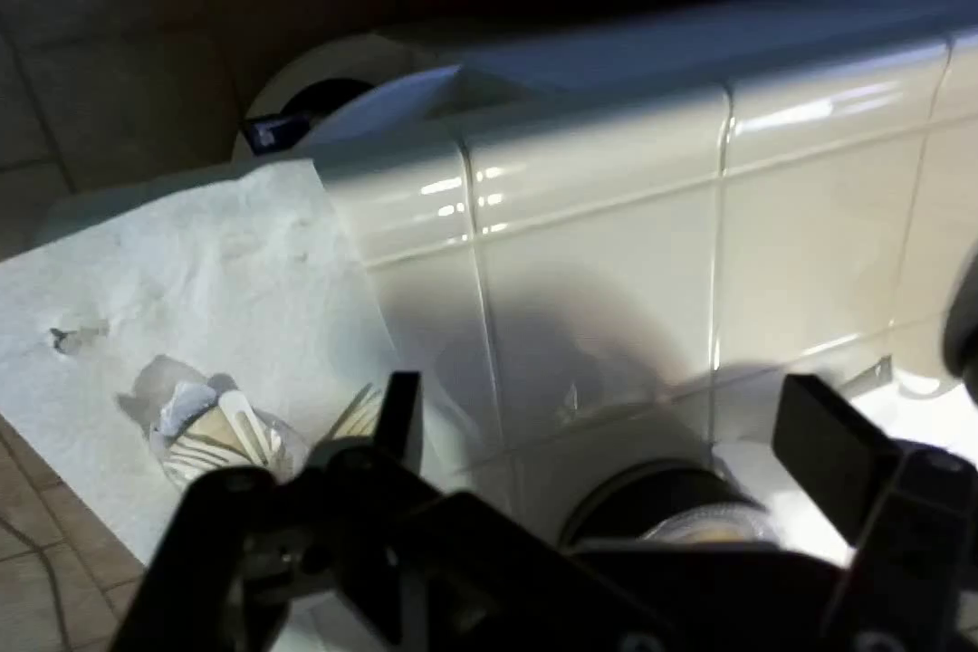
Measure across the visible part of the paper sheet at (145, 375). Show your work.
True size ≈ 17.3 cm
Edge pixels: (21, 434), (364, 273)
Size in the image = √((364 − 21)² + (434 − 273)²) = 379 px
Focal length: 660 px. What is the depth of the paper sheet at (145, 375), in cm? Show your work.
Distance from the camera = focal length × true size / size in the image = 660 × 17.3 / 379 = 30.1 cm
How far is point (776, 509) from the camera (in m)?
0.540
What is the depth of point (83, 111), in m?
1.071
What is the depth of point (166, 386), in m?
0.323
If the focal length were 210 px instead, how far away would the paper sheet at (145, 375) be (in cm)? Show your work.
Distance from the camera = focal length × true size / size in the image = 210 × 17.3 / 379 = 9.6 cm
